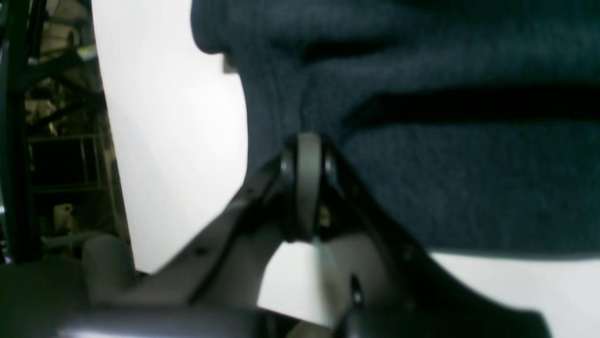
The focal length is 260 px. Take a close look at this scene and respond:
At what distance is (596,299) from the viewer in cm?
10.0

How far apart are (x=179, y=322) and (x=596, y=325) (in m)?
0.159

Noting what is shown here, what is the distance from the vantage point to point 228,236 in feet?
0.217

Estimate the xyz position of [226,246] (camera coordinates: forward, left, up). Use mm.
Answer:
(63, 20, -19)

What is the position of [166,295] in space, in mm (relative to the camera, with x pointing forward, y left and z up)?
(50, 27, -24)

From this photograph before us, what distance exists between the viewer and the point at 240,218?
7.4 centimetres

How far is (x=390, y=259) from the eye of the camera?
0.061 meters

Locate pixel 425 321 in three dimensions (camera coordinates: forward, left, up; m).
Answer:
(0.040, -0.019, -0.024)

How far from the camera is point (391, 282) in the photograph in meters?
0.058

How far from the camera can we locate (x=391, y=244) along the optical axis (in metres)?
0.065

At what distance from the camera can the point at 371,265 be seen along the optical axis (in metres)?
0.069

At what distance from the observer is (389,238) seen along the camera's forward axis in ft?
0.222

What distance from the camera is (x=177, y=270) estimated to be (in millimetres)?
56
